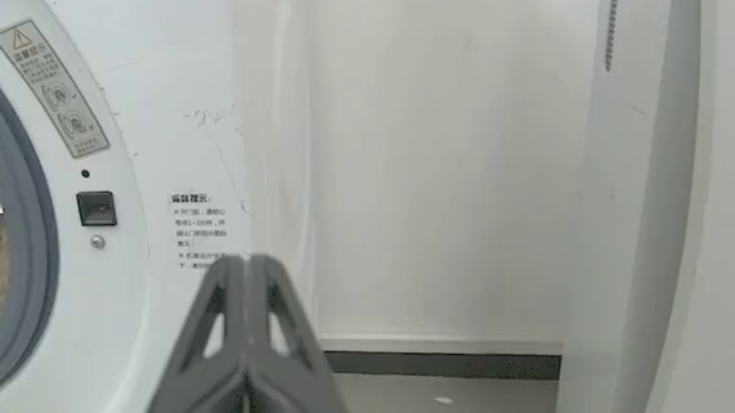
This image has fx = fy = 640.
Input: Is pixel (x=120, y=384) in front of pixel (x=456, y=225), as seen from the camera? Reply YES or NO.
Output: YES
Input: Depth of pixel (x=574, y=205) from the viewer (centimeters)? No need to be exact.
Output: 89
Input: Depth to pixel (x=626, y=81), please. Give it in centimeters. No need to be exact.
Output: 59
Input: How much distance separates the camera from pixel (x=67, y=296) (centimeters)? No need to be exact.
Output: 38
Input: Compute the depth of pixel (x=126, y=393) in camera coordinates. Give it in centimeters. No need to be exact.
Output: 39
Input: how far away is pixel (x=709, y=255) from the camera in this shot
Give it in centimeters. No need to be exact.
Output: 53
